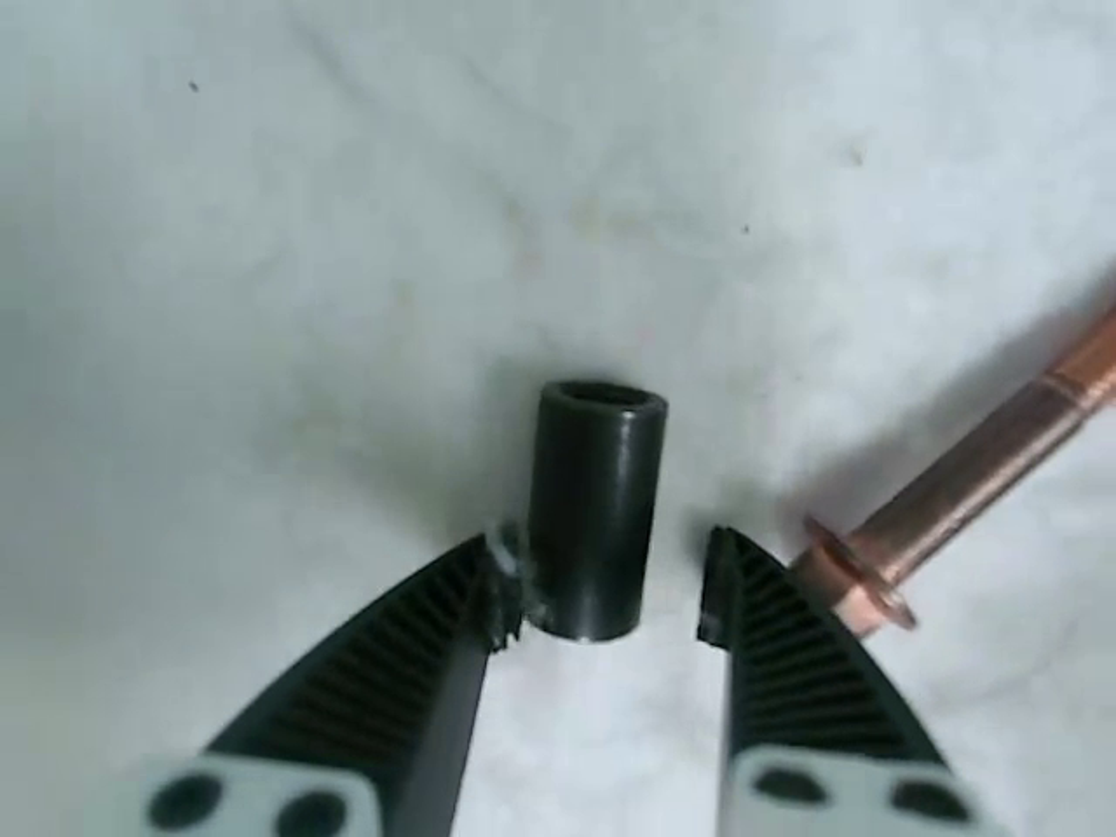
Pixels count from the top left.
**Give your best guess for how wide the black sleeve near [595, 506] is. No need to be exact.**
0.02 m

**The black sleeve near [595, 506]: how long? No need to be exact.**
0.04 m

